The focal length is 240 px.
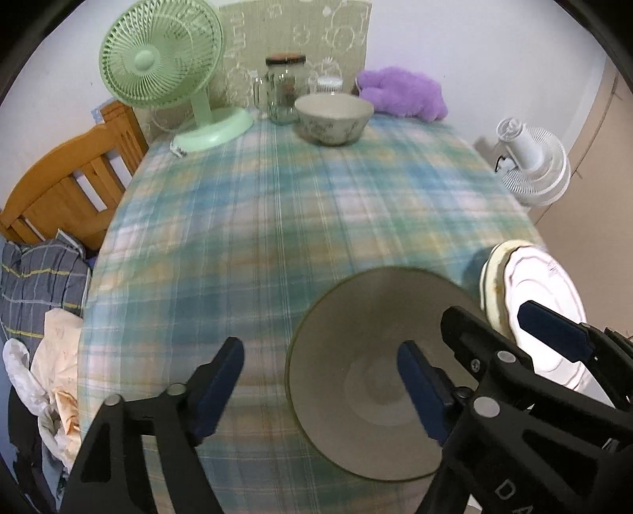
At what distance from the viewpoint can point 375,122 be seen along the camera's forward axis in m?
0.417

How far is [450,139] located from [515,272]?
14.67 inches

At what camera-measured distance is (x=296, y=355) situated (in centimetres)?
12.6

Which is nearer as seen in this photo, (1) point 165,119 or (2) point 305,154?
(2) point 305,154

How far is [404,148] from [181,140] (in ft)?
1.363

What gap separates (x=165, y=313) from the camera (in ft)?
0.698

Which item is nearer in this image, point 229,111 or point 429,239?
point 429,239

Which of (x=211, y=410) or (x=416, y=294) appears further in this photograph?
(x=416, y=294)

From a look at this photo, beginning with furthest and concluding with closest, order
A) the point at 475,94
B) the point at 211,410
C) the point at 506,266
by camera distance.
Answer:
1. the point at 475,94
2. the point at 506,266
3. the point at 211,410

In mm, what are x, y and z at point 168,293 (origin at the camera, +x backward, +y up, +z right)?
(-223, -20, -160)

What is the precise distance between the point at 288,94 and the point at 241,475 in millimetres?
524

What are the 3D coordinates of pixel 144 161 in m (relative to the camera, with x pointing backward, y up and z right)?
(-0.357, 0.230, -0.351)

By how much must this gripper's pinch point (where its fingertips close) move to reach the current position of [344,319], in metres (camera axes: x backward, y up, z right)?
(-0.015, 0.008, 0.015)

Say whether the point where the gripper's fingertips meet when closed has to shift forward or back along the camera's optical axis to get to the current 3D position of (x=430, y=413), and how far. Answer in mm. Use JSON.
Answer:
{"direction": "back", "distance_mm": 62}

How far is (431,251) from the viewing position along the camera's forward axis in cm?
25.8

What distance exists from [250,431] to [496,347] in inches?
7.31

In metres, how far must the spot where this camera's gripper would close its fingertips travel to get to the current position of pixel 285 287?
0.109

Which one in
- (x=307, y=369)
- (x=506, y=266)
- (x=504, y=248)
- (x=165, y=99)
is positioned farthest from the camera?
(x=165, y=99)

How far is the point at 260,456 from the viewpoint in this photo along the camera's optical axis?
15.4 cm

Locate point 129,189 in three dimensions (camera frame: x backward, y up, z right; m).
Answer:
(-0.314, 0.153, -0.336)

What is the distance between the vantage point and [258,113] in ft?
1.426

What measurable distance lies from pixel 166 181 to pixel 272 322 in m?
0.304

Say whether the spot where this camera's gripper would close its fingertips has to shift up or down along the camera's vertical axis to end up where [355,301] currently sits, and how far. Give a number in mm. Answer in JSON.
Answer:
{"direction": "up", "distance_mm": 19}

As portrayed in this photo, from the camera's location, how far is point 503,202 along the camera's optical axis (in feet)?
1.043

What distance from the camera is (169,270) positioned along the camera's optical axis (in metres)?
0.238

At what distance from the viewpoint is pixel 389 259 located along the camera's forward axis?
251 millimetres

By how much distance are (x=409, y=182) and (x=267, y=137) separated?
0.255 meters
